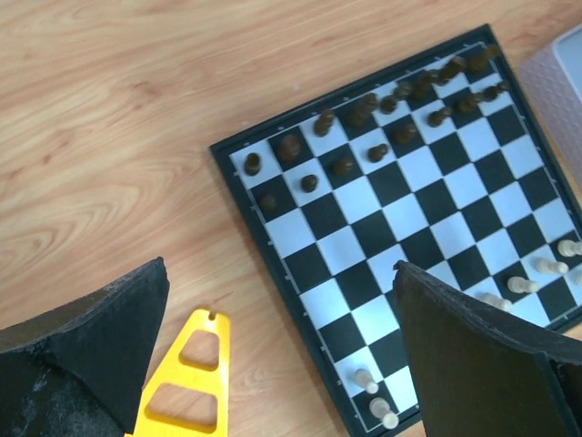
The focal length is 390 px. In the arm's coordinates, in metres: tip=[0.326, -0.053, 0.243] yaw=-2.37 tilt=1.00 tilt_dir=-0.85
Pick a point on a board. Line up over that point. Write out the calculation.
Board: pixel (463, 207)
Where the gripper would land: (260, 266)
Gap right in the image ≈ 0.198 m
Gap up in the image ≈ 0.060 m
Image right, in the arm's axes = (cos(yaw), sin(yaw)) = (cos(-2.37), sin(-2.37)) = (-0.717, -0.697)
Image up, in the arm's axes = (-sin(yaw), cos(yaw)) = (0.697, -0.717)
Move = gap right * image right + gap up * image up = 0.198 * (-0.717, -0.697) + 0.060 * (0.697, -0.717) = (-0.100, -0.181) m
New position = tip + move = (0.326, -0.053) + (-0.100, -0.181) = (0.226, -0.234) m
Length of the move = sqrt((-0.100)^2 + (-0.181)^2) = 0.207 m
Lined up before the move (within 0.02 m)? 0.207 >= 0.02, so no
